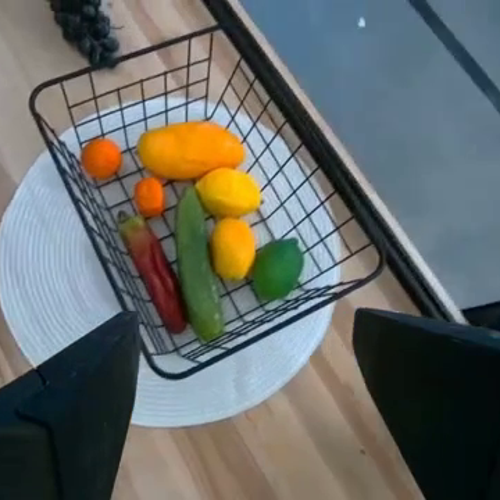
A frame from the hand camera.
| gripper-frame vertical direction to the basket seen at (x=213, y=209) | down |
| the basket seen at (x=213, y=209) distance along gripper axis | 37.7 cm |
